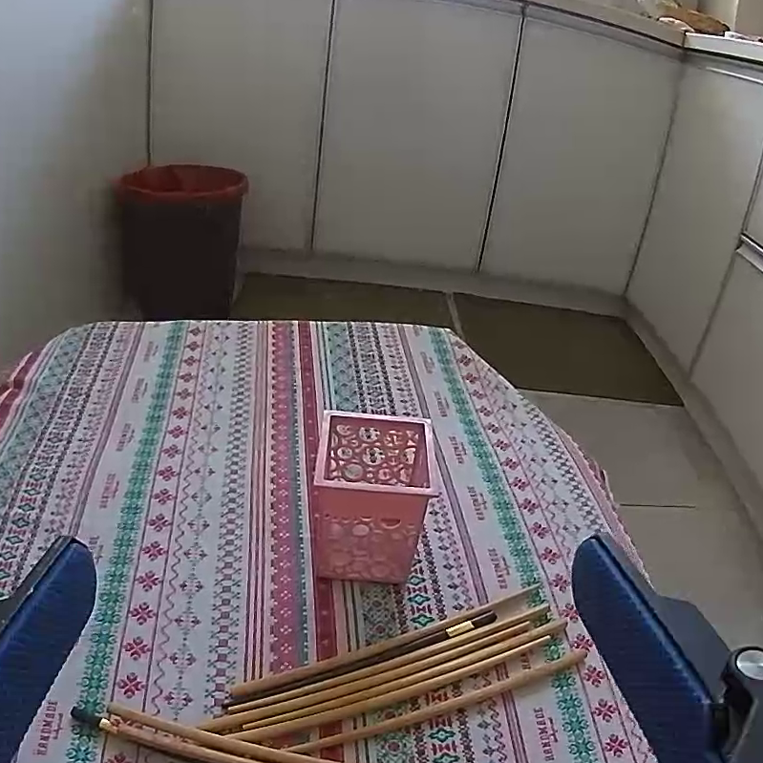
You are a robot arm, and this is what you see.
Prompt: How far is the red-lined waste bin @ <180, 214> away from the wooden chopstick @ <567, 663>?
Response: 111.4 centimeters

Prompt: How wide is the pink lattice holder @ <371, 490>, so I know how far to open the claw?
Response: 7.3 centimeters

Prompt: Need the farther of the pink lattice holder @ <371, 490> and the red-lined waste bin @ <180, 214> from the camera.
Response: The red-lined waste bin

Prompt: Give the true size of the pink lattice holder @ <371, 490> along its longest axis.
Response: 11.9 centimeters

